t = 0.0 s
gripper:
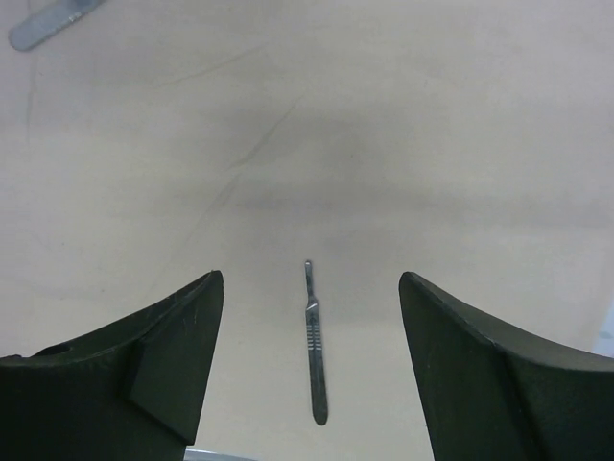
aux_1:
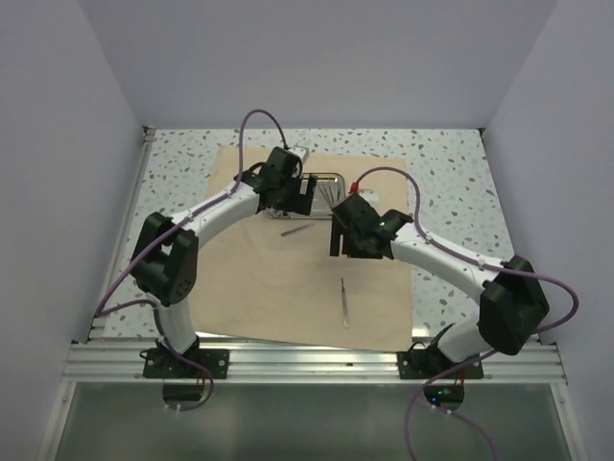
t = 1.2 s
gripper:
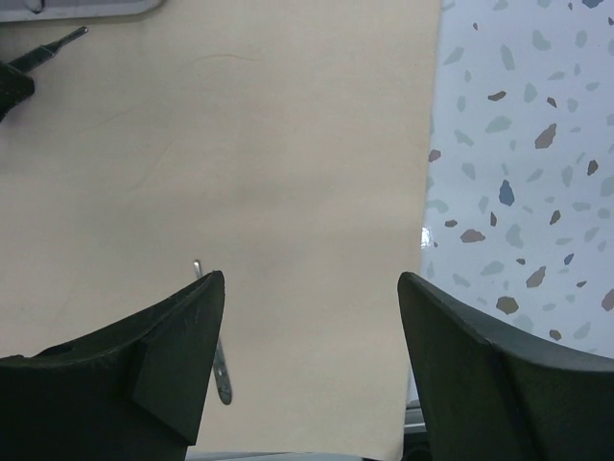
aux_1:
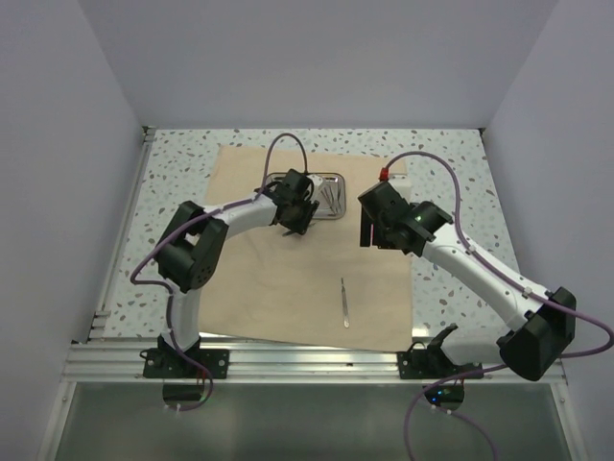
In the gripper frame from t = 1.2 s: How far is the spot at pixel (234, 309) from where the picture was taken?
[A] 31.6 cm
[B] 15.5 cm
A
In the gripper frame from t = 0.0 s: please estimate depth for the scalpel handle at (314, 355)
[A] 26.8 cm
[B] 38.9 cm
A
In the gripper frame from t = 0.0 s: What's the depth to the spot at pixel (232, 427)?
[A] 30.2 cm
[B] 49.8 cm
A
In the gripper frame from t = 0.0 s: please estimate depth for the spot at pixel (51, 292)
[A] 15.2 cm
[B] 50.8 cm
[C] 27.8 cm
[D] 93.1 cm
C
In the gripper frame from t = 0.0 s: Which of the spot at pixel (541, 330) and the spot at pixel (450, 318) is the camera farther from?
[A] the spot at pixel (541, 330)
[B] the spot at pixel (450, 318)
A
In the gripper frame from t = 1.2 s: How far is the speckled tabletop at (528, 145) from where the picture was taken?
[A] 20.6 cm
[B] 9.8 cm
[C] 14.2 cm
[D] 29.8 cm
D
